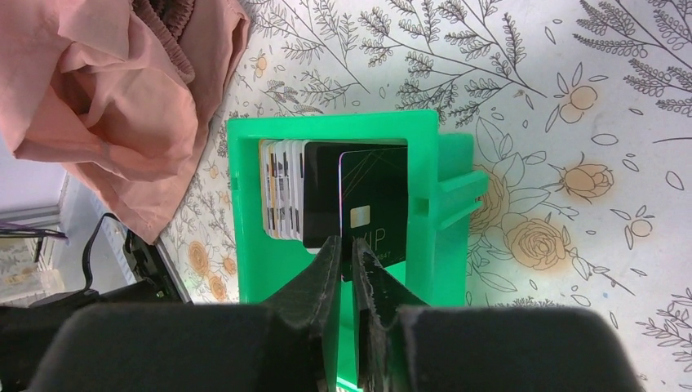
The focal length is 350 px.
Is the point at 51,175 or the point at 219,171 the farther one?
the point at 51,175

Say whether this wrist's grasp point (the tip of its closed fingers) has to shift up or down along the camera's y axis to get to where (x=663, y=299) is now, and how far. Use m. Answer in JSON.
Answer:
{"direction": "down", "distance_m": 0.026}

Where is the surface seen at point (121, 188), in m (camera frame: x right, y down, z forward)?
(-0.267, -0.014, 0.410)

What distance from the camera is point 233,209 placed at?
0.646 feet

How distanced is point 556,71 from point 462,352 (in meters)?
0.18

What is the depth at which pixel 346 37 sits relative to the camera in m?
0.23

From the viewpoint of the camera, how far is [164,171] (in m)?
0.32

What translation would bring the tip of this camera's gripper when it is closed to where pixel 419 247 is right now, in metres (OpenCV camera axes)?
(0.026, -0.001, -0.019)

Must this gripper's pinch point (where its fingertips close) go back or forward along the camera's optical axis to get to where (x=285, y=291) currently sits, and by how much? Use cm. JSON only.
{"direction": "back", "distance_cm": 6.2}

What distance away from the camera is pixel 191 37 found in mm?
301

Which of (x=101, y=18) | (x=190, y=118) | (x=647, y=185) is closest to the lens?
(x=647, y=185)

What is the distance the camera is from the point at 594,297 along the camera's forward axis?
0.17 metres

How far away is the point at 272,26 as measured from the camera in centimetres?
26.4

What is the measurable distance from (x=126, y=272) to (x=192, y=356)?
56.7 centimetres

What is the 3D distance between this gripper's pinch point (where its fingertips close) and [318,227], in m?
0.01

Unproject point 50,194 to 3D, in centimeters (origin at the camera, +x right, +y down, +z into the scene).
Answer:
(-53.4, -0.9, 62.3)

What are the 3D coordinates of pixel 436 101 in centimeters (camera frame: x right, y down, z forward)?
(4.9, -5.6, 20.0)

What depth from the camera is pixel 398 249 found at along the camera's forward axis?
165 millimetres

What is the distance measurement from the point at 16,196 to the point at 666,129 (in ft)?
2.68

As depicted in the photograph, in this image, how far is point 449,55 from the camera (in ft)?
0.63

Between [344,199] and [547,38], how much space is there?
12.4 centimetres

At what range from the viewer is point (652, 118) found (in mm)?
147

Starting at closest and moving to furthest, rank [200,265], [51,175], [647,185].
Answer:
[647,185]
[200,265]
[51,175]

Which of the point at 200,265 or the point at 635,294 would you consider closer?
the point at 635,294

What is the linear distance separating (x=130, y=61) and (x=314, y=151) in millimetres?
182

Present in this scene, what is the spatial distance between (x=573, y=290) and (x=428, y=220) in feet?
0.34

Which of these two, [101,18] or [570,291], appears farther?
[101,18]
